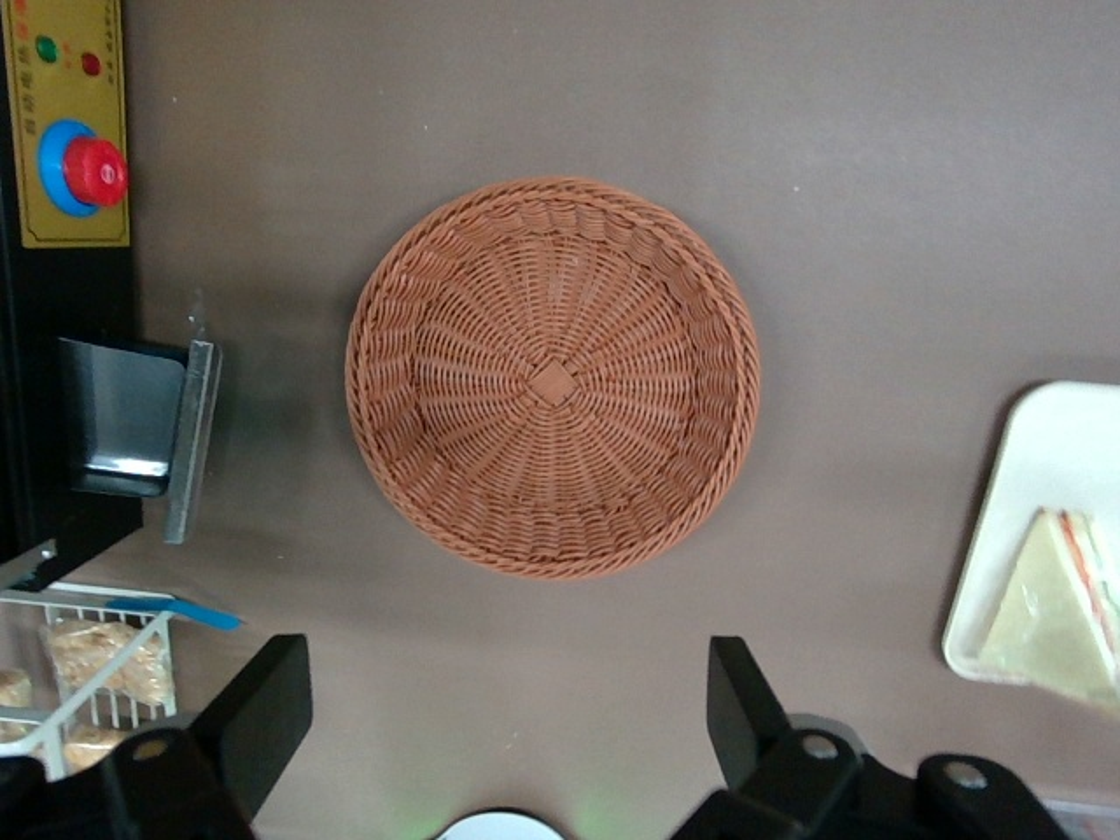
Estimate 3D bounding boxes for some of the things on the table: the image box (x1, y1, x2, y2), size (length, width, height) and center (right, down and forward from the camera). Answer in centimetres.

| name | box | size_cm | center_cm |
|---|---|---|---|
| round wicker basket | [346, 178, 760, 579] | [28.2, 28.1, 5.9] | [-0.6, -2.5, 50.5] |

